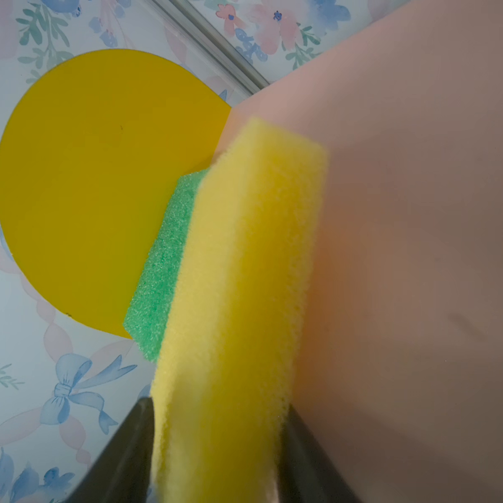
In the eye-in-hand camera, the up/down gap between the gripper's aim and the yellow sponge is 3cm up.
